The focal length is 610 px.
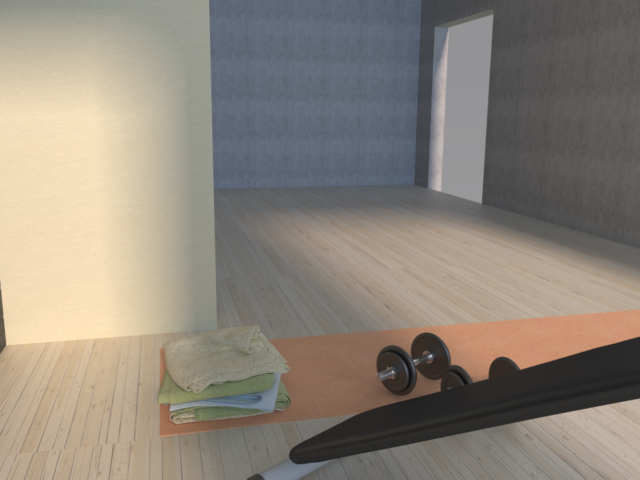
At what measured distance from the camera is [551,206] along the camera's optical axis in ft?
18.2

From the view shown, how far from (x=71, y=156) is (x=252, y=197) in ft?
15.2

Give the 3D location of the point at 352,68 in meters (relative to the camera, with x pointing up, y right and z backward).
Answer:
(2.25, 0.42, -7.99)

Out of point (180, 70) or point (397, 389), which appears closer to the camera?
point (397, 389)

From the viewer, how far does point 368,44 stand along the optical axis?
7986mm

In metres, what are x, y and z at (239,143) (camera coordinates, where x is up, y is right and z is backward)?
(1.24, -1.04, -7.82)

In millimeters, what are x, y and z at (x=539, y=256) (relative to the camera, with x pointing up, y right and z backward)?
(-112, 1535, -4270)

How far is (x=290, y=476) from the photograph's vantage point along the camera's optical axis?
1587mm

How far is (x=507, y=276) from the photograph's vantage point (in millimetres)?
3736

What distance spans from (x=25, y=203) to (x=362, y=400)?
1.56 metres

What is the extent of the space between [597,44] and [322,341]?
3724 millimetres

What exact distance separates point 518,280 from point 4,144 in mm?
2805

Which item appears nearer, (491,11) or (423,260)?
(423,260)

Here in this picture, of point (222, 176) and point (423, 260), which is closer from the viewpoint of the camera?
point (423, 260)

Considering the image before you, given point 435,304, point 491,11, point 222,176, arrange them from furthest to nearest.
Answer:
point 222,176, point 491,11, point 435,304

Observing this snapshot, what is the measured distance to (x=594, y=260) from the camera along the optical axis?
415 centimetres

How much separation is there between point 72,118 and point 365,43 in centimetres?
612

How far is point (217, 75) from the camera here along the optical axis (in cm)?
759

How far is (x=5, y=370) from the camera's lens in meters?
2.31

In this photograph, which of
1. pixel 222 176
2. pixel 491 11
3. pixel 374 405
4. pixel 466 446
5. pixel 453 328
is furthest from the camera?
pixel 222 176

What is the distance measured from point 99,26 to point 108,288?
1.08 metres

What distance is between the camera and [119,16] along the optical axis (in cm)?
241

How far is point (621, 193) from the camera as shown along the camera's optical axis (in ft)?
15.4
